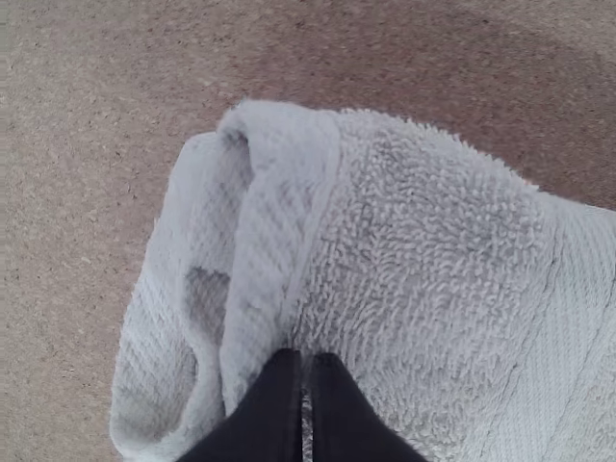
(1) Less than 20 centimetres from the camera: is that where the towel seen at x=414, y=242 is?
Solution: Yes.
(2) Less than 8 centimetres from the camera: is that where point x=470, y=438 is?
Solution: No.
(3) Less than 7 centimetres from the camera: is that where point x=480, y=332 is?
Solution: No.
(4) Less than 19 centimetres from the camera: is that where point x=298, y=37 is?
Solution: Yes.
